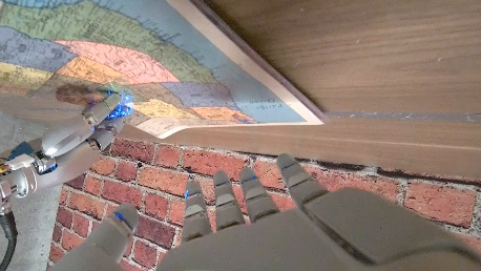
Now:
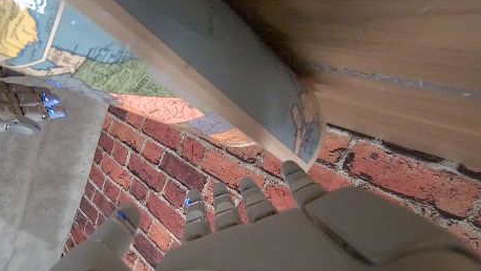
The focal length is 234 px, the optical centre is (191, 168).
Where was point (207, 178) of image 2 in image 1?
[175, 229]
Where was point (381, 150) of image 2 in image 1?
[318, 169]
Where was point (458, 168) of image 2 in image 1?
[377, 171]
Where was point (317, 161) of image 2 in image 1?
[270, 189]
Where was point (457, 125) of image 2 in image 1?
[359, 138]
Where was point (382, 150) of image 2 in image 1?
[319, 169]
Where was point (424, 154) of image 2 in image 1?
[351, 165]
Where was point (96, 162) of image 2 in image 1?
[55, 240]
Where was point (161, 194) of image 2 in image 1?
[131, 258]
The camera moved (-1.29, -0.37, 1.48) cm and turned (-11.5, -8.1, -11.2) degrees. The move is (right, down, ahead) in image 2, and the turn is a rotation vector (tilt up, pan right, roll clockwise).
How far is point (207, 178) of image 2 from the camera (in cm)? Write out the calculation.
In image 1: (175, 229)
Lens distortion: small, but non-square pixels can throw off triangulation
Depth by eye ≈ 63.7 cm
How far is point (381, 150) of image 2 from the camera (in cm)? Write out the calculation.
In image 1: (318, 169)
Lens distortion: small
Corrected for the turn = (318, 169) rotated by (11.5, 8.1, 11.2) degrees = (368, 151)
Parallax in x = 368 − 381 = -13 px
Pixels from centre = 368 − 191 = 177 px
Depth = (focal length × move right − pixels from centre × move ahead) ÷ parallax = (234 × (-1.29) − 177 × 1.48) ÷ (-13) = (-301.86 − 261.96) ÷ (-13) = -563.82 ÷ (-13) = 43.4 cm
